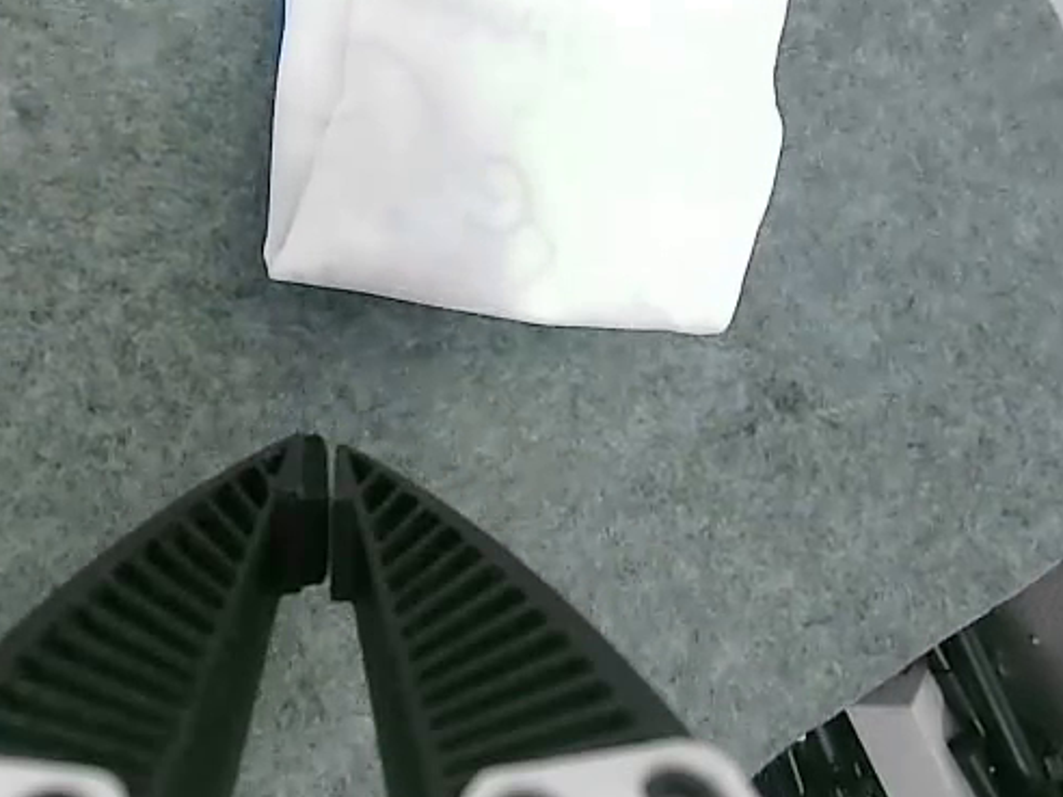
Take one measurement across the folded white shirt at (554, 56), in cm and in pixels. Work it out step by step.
True size ~ 15.0 cm
Edge pixels: (280, 35), (774, 74)
Size in the image = sqrt((774 - 280)**2 + (74 - 35)**2) = 496 px
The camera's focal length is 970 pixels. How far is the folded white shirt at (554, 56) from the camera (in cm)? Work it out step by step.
Depth = focal length * true size / size in the image = 970 * 15.0 / 496 = 29.3 cm
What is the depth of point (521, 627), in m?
0.097
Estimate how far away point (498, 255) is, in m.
0.275
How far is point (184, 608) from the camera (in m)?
0.100
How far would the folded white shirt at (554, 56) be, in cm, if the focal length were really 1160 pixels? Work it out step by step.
Depth = focal length * true size / size in the image = 1160 * 15.0 / 496 = 35.1 cm
